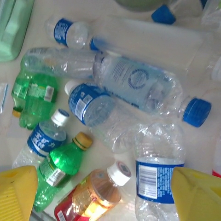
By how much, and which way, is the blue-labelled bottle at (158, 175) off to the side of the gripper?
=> right by 5.9 centimeters
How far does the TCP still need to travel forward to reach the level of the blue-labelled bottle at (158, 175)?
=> about 7.6 centimeters
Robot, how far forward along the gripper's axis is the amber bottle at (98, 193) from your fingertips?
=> about 9.6 centimeters
